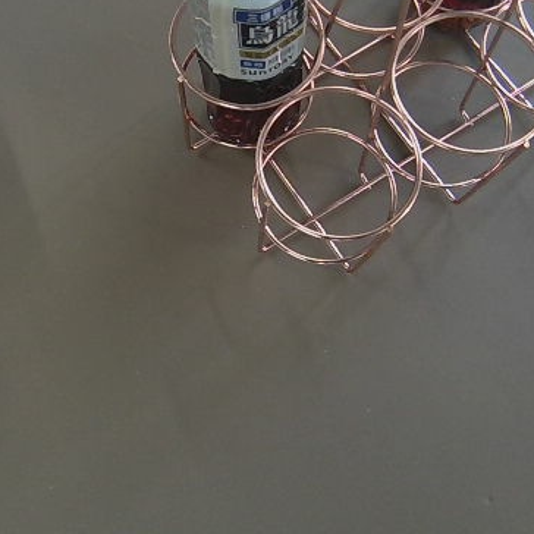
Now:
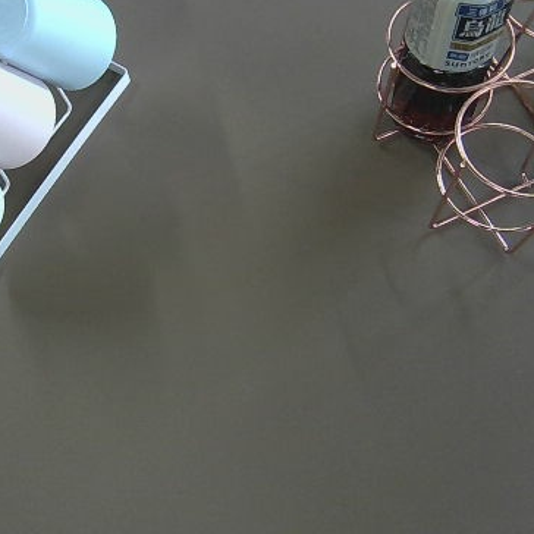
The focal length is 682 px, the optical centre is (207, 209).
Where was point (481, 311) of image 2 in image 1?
[323, 344]
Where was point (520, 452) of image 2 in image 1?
[371, 506]
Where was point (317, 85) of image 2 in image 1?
[122, 85]
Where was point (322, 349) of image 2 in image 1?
[145, 414]
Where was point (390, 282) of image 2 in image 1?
[219, 321]
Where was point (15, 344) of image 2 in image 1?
out of view
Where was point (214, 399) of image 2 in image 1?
[24, 492]
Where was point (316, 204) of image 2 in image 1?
[129, 235]
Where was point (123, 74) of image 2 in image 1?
out of view
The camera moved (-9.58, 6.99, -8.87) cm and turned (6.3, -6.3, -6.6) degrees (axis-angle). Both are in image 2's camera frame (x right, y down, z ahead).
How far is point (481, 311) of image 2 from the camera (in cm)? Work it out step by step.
Same point in image 1: (323, 344)
Lens distortion: small
Corrected for the turn = (323, 344) rotated by (-6.3, 6.3, 6.6) degrees = (385, 446)
Shift in y = 446 - 311 = 135 px
Pixels from centre = 446 - 209 = 237 px
Depth = (focal length · move down - pixels from centre · move ahead) / shift = (682 · 6.99 - 237 · (-8.87)) / 135 = (4767.18 - (-2102.19)) / 135 = 6869.37 / 135 = 50.9 cm
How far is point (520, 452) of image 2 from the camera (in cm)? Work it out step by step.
Same point in image 1: (371, 506)
Lens distortion: small
Corrected for the turn = (371, 506) rotated by (-6.3, 6.3, 6.6) degrees = (422, 635)
Shift in y = 635 - 452 = 183 px
Pixels from centre = 635 - 209 = 426 px
Depth = (focal length · move down - pixels from centre · move ahead) / shift = (682 · 6.99 - 426 · (-8.87)) / 183 = (4767.18 - (-3778.62)) / 183 = 8545.8 / 183 = 46.7 cm
